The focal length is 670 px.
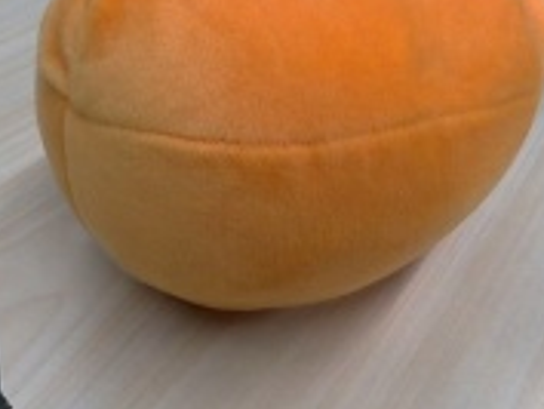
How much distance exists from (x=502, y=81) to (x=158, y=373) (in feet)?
0.389

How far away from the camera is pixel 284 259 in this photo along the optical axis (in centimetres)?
15.4

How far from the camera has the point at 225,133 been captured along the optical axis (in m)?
0.137

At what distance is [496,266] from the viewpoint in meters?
0.230

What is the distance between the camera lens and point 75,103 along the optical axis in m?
0.146

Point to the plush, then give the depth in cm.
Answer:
[290,103], 13.8 cm

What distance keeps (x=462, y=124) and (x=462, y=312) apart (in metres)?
0.079

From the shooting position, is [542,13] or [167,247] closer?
[167,247]

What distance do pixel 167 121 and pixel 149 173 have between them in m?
0.013

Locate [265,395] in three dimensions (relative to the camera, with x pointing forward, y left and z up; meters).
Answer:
(0.184, 0.002, -0.053)

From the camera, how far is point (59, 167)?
6.42 inches

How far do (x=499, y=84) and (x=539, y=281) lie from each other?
0.090 metres

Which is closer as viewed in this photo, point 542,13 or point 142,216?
point 142,216

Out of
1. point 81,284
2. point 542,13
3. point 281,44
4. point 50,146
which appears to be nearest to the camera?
point 281,44

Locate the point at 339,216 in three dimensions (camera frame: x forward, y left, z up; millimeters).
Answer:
(150, -15, -3)

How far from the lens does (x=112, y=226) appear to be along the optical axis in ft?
0.517

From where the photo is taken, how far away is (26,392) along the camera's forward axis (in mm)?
178

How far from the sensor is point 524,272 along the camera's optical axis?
0.750 feet
